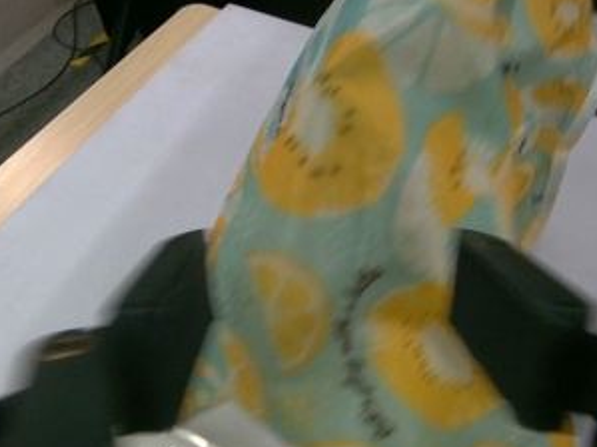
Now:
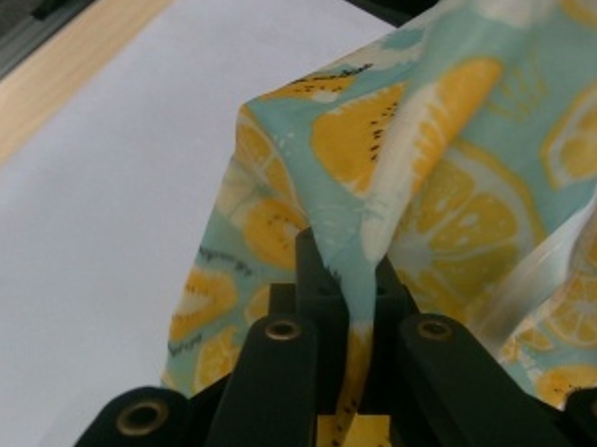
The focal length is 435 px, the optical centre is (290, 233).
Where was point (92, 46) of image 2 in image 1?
[112, 96]
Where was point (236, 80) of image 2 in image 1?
[232, 106]
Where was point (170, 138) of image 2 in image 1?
[174, 157]
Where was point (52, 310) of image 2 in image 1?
[72, 303]
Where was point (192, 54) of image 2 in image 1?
[194, 91]
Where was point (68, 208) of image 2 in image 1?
[88, 220]
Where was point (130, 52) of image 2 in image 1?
[142, 95]
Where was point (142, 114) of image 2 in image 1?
[151, 141]
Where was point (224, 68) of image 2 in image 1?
[221, 98]
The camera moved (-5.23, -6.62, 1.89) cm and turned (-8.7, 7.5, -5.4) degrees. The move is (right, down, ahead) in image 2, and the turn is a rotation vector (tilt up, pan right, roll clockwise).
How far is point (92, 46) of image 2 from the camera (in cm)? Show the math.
Match in image 1: (112, 96)
Lens distortion: small
Without the rotation = (112, 96) rotated by (8.7, -7.5, 5.4) degrees = (45, -15)
Parallax in y = -15 - 46 = -61 px
Pixels from centre = -15 - 233 = -248 px
Depth = (focal length × move down - pixels from centre × move ahead) / parallax = (435 × (-6.62) - (-248) × 1.89) / (-61) = (-2879.7 - (-468.72)) / (-61) = -2410.98 / (-61) = 39.5 cm
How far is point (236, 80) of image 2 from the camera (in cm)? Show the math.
Match in image 1: (232, 106)
Lens distortion: small
Without the rotation = (232, 106) rotated by (8.7, -7.5, 5.4) degrees = (184, 18)
Parallax in y = 18 - 80 = -62 px
Pixels from centre = 18 - 233 = -215 px
Depth = (focal length × move down - pixels from centre × move ahead) / parallax = (435 × (-6.62) - (-215) × 1.89) / (-62) = (-2879.7 - (-406.35)) / (-62) = -2473.35 / (-62) = 39.9 cm
